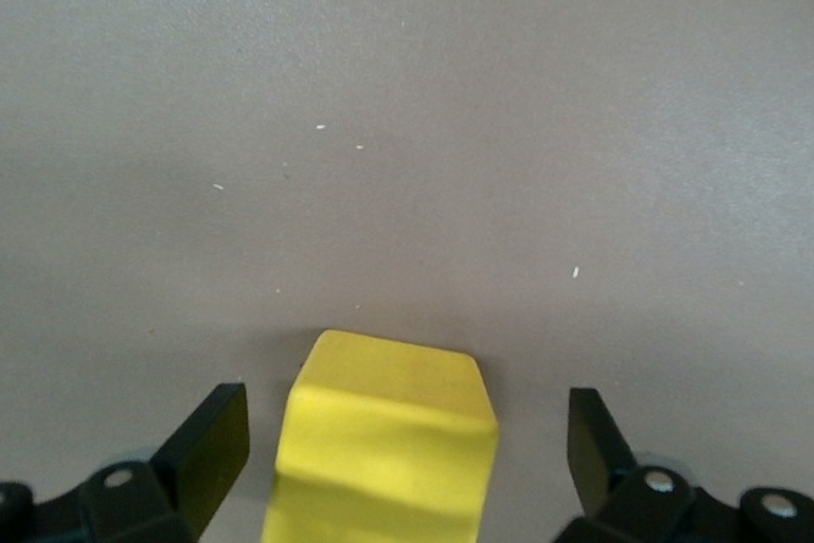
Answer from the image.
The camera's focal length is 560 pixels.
1. Quick one: fingertip distance to the yellow block?
(A) 77 millimeters
(B) 20 millimeters
(C) 11 millimeters
(D) 40 millimeters
(D) 40 millimeters
